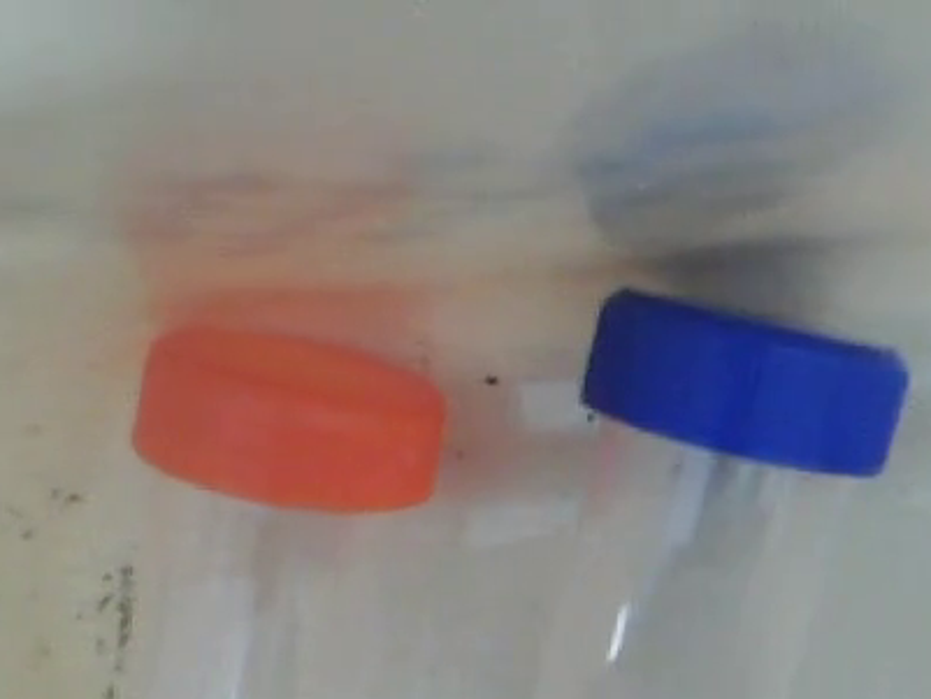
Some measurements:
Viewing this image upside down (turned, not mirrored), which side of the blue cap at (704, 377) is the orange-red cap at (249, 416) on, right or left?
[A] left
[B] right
B
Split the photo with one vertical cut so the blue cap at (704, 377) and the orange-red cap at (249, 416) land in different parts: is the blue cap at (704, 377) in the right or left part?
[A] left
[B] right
B
